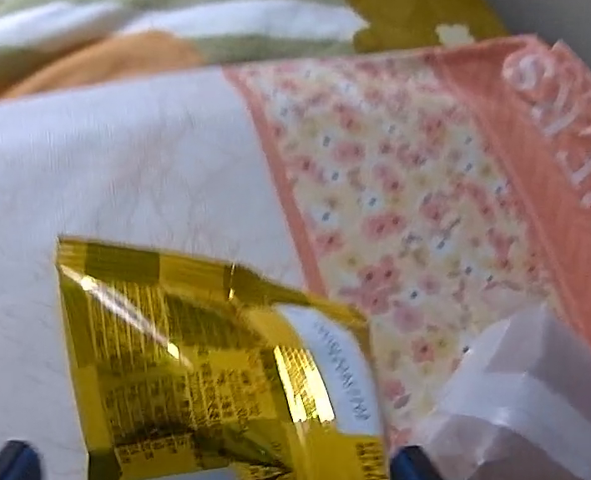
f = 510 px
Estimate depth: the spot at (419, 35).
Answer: 60.7 centimetres.
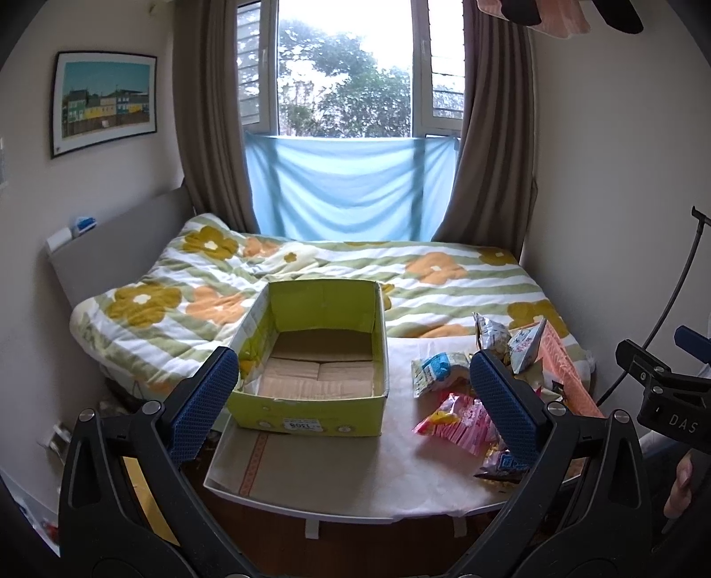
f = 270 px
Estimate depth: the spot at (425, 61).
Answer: 124.8 centimetres.
